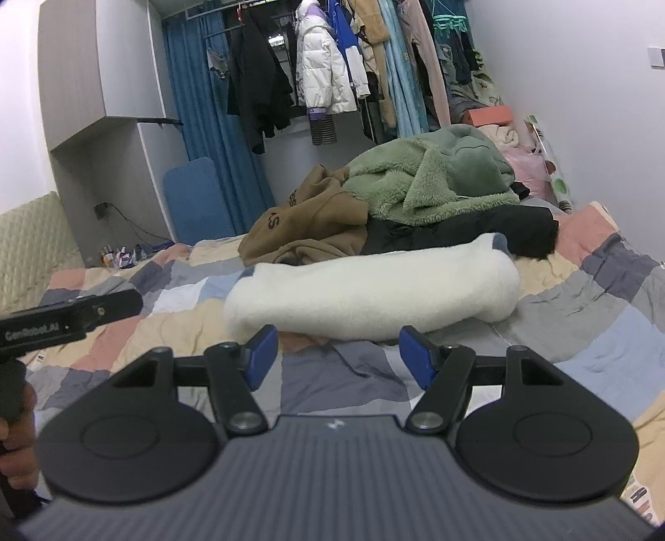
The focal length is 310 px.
Comparing how far pixel 446,455 and pixel 193,38 are from the camera, the nearer is pixel 446,455.
Pixel 387,323 is at a depth of 413 millimeters.
The camera is separated from pixel 281,484 by 40 millimeters.
From where the picture was taken, pixel 153,366 is about 76 millimeters away.
The distance between the lens and pixel 122,121 is 1483 millimeters.
The range from the camera to pixel 422,223 is 729 millimeters.
From pixel 193,38 to pixel 281,484 it is 3187 millimeters.
